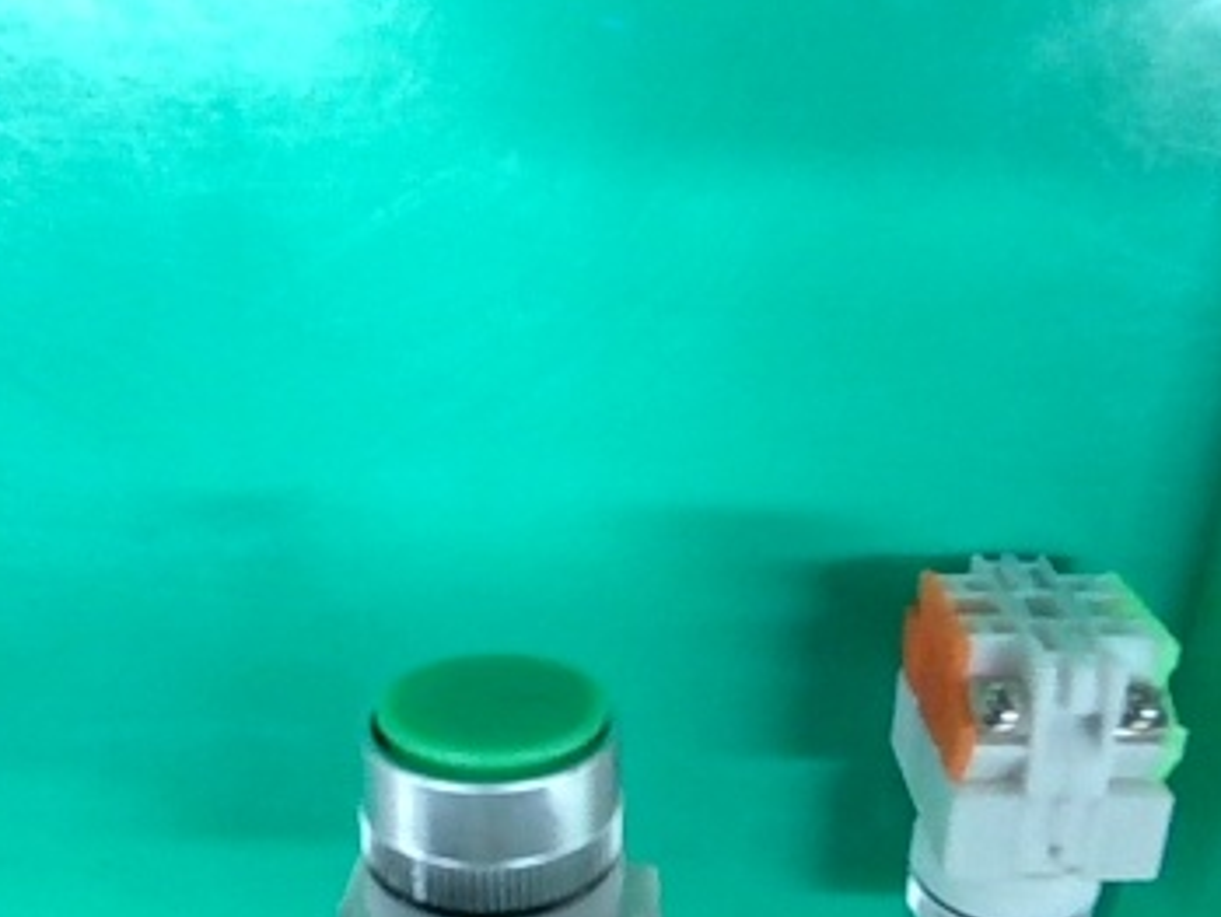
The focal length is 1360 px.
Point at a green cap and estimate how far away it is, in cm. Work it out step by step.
Position in the image: (484, 715)
Edges: (376, 719), (607, 719)
Size in the image = 607 - 376 = 231 px
Actual size ≈ 2.4 cm
Depth = focal length × actual size / size in the image = 1360 × 2.4 / 231 = 14.1 cm
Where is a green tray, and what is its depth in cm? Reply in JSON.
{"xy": [120, 260], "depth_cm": 19.5}
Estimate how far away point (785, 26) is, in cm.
17.8
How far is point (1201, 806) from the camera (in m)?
0.212
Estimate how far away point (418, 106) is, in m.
0.185
